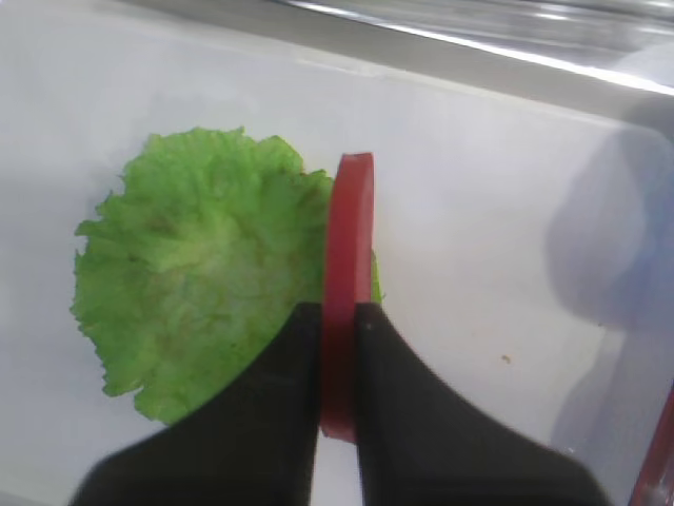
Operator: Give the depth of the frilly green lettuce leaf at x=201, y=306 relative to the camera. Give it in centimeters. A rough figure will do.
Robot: ~23 cm.
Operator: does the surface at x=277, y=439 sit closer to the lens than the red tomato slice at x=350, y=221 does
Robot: Yes.
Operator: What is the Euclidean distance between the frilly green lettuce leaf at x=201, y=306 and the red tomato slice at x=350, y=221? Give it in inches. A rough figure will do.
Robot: ~5 in.
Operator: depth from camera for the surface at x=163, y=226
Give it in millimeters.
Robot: ~227 mm.
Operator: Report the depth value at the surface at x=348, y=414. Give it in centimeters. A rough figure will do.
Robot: ~11 cm.
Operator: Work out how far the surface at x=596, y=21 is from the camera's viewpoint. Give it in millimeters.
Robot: ~199 mm.
